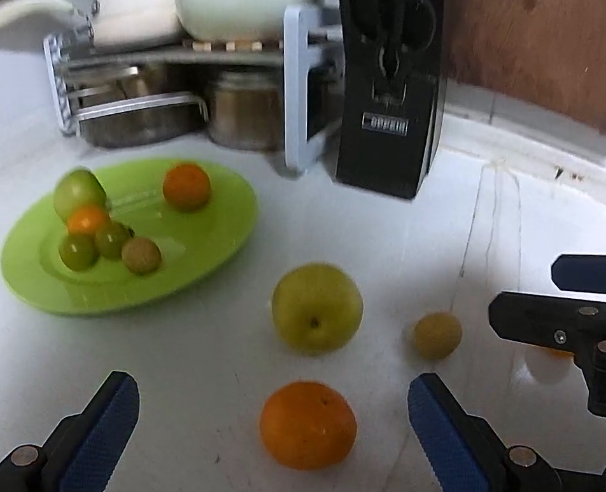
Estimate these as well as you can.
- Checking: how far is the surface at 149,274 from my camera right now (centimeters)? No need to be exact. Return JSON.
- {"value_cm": 25}
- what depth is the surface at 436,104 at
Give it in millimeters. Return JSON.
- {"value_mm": 325}
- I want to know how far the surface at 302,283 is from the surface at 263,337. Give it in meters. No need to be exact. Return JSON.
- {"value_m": 0.05}
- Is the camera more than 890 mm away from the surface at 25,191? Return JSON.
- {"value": false}
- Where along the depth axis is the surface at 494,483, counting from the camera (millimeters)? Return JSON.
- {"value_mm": 61}
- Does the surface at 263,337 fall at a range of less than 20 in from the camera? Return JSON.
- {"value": true}
